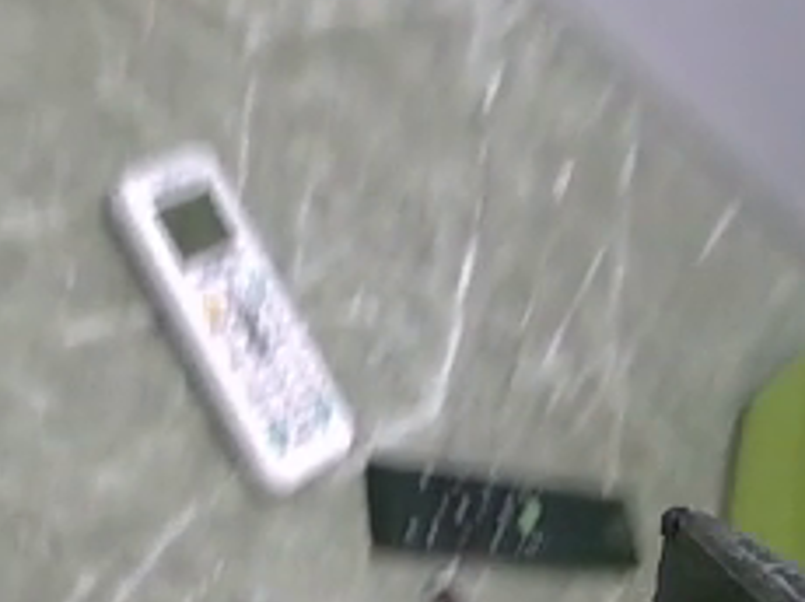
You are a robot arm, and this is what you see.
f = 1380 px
Q1. If I poke the remote control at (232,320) on its right side, will it slide toward the centre of the photo?
[1] no
[2] yes
A1. 1

Q2. In standard image coordinates, is the x value of the remote control less than half the image width?
[1] no
[2] yes
A2. 2

